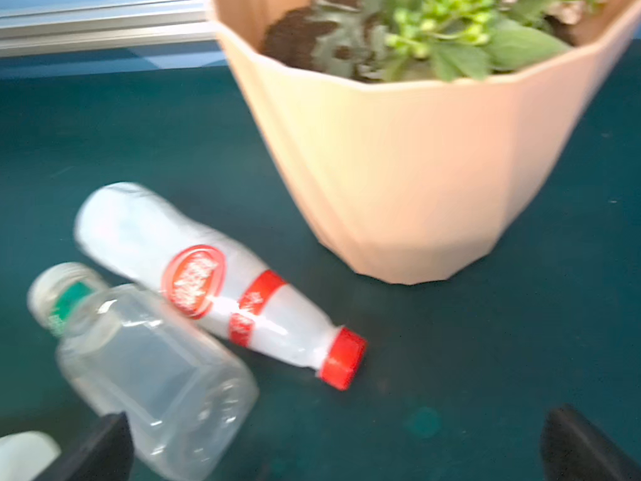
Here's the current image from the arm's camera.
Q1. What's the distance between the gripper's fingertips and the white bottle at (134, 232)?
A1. It measures 217 mm.

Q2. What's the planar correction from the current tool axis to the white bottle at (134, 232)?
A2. The gripper should go 119 mm to the left and 58 mm down.

